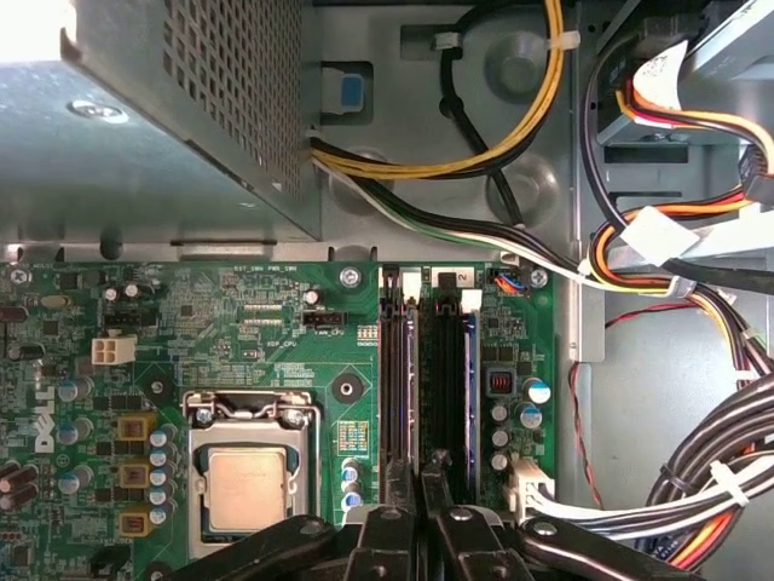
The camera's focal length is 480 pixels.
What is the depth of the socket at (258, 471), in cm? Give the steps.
Real span ≈ 5.1 cm
Edge pixels: (187, 474), (320, 469)
Apparent span = √((320 − 187)² + (474 − 469)²) = 133 px
Depth = focal length × real span ÷ apparent span = 480 × 5.1 ÷ 133 = 18.4 cm
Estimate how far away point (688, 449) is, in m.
0.139
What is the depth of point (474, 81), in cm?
19.6
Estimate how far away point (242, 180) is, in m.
0.101
